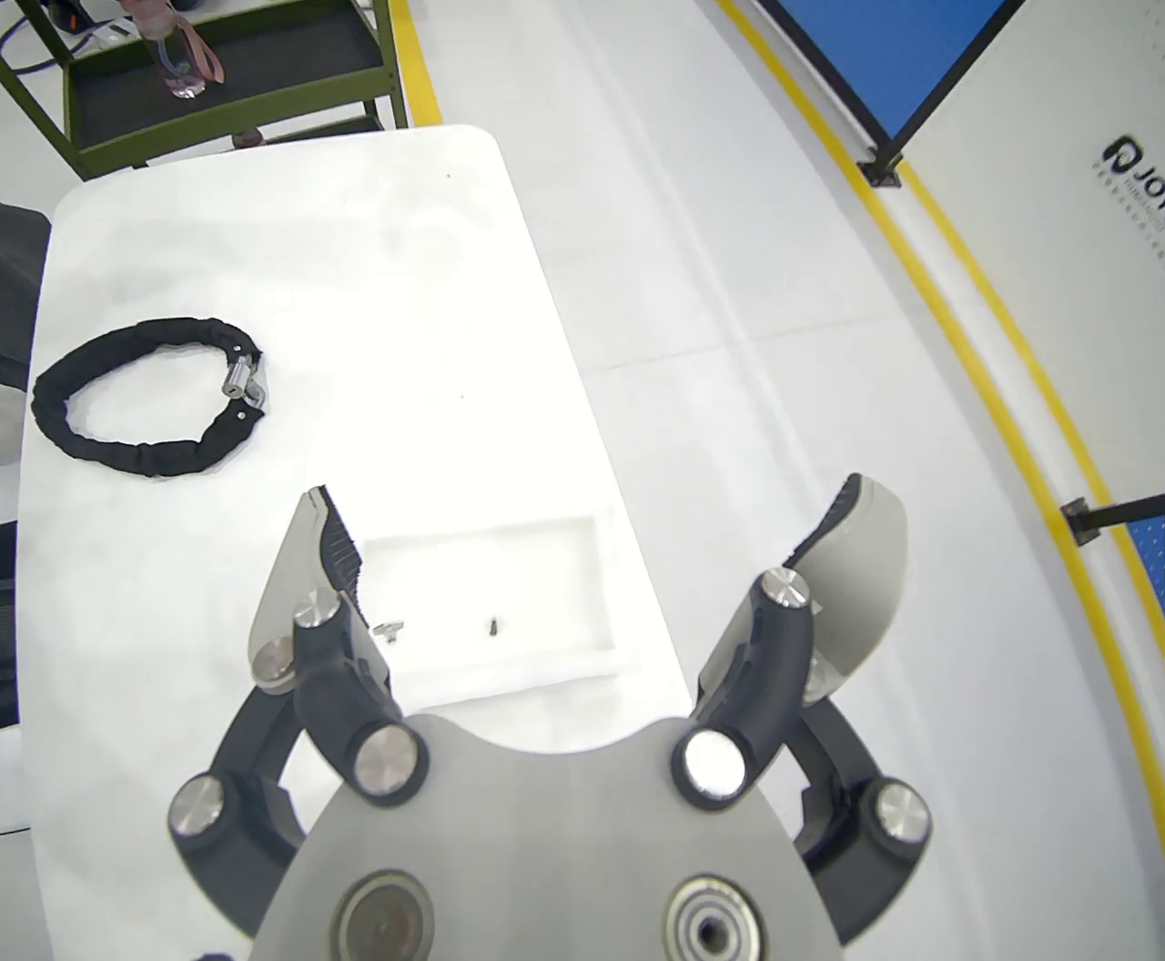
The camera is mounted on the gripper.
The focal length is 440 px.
Question: Am I right that the tray is wider than 110 mm? (Y/N)
Answer: Y

Question: Taking depth into account, what's the distance between the key @ (392, 632) and the tray @ (546, 583), in mm?
Answer: approx. 144 mm

